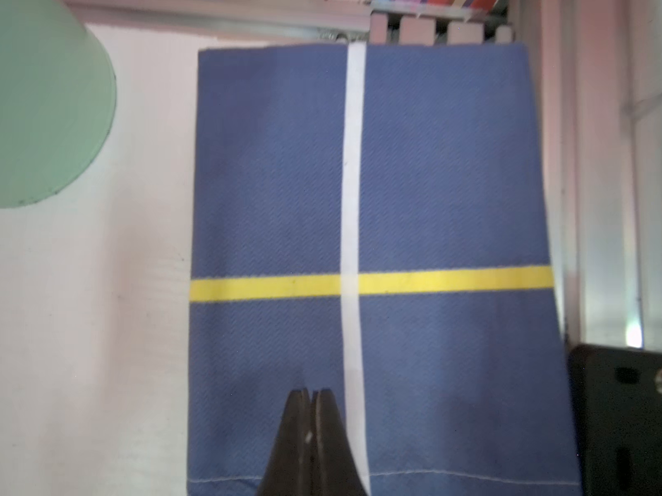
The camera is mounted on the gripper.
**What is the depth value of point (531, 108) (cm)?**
approx. 14.6 centimetres

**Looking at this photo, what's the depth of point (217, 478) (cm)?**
approx. 11.3 centimetres

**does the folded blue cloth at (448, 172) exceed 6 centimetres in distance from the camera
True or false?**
true

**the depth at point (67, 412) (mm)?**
approx. 124 millimetres

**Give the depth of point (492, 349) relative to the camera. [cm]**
approx. 12.8 centimetres

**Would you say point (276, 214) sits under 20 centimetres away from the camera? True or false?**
true

